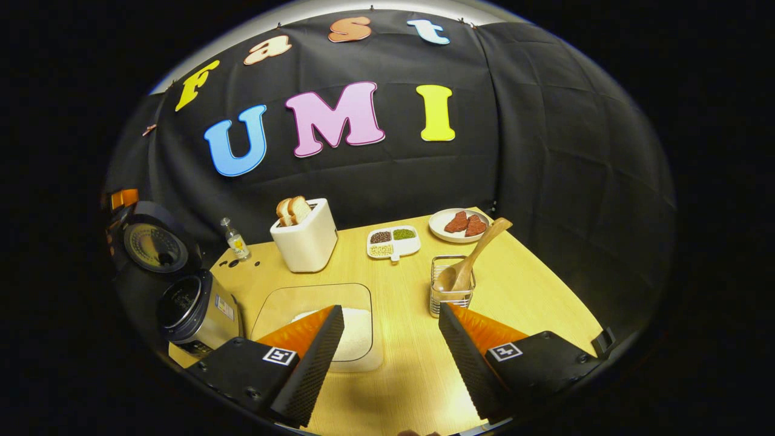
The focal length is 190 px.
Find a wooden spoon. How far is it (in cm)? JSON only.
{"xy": [453, 280], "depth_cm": 30.8}
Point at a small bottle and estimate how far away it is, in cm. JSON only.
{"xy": [235, 240], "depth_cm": 56.0}
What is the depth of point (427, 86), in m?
0.627
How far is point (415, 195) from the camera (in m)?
0.836
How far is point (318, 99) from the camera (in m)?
0.568
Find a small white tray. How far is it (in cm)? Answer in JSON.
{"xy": [404, 246], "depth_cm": 55.7}
